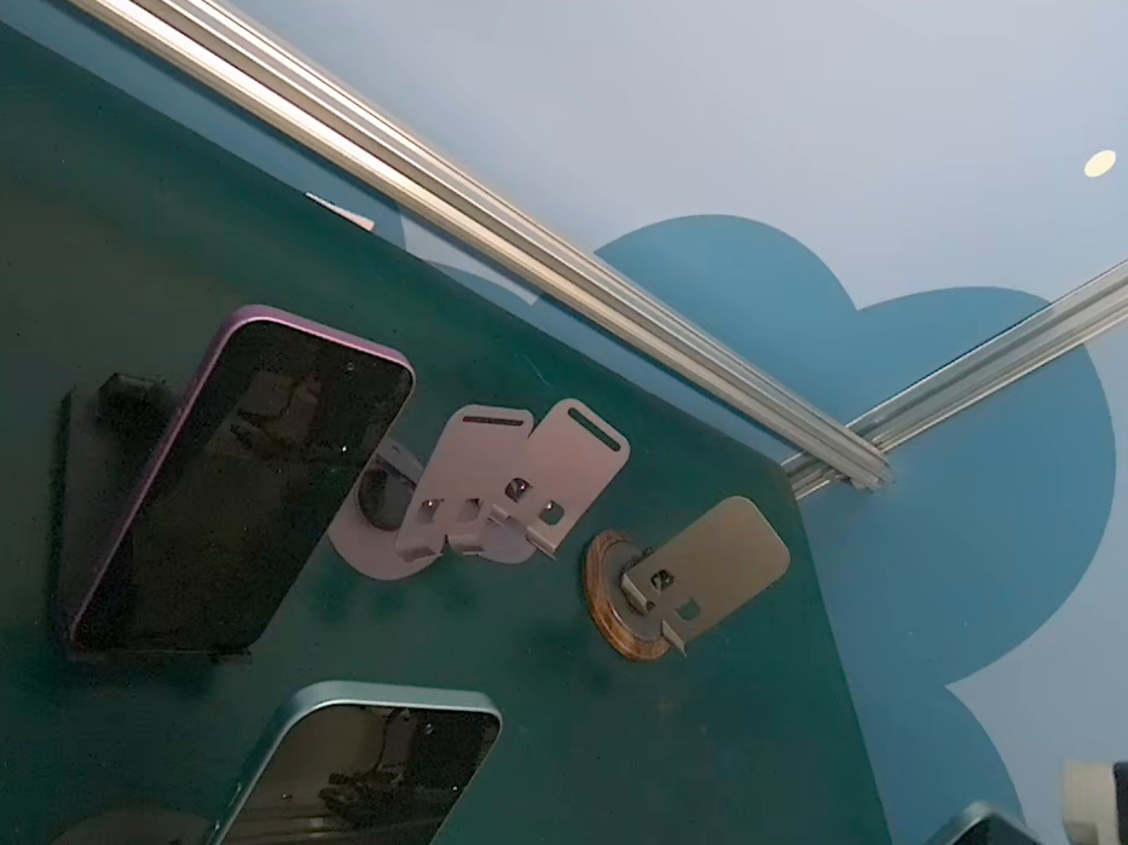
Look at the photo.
Operator: Measure the width of the purple phone from the image. In cm, please. Number only.
Robot: 7.0
